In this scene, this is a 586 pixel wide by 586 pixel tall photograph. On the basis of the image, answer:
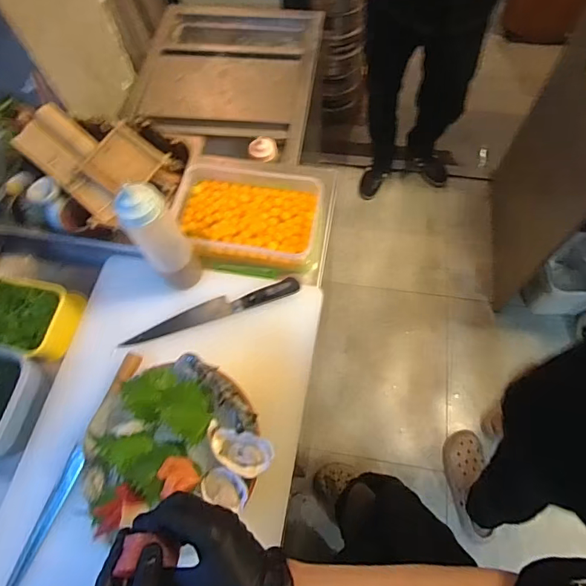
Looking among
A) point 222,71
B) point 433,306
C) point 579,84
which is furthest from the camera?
point 433,306

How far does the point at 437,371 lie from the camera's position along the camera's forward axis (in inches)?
67.13

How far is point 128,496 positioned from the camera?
0.574 meters

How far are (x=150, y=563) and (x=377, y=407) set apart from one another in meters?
1.338

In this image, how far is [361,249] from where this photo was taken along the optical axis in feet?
6.175

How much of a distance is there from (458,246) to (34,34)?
1.603 metres

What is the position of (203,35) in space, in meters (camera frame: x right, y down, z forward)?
(-0.297, -0.865, 1.404)

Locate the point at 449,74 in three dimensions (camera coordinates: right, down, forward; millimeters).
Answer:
(548, -769, 1475)

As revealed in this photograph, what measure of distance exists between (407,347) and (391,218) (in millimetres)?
577

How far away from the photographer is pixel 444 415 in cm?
165.3

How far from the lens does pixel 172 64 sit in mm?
1201

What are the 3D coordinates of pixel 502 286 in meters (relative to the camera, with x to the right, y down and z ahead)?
(0.835, -0.038, 1.761)

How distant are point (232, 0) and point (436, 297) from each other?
138.3 centimetres

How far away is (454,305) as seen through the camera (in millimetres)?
1746

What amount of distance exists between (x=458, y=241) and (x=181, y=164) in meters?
1.375

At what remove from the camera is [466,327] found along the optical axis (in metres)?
1.718

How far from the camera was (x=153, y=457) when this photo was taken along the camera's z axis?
58.3 cm

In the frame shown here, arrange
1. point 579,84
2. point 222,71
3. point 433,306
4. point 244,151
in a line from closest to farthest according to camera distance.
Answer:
point 244,151, point 222,71, point 579,84, point 433,306

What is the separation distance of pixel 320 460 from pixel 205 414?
102.8cm

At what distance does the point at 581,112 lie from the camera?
4.394 ft

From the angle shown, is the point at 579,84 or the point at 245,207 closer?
the point at 245,207

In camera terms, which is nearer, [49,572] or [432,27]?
[49,572]

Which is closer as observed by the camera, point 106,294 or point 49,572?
point 49,572
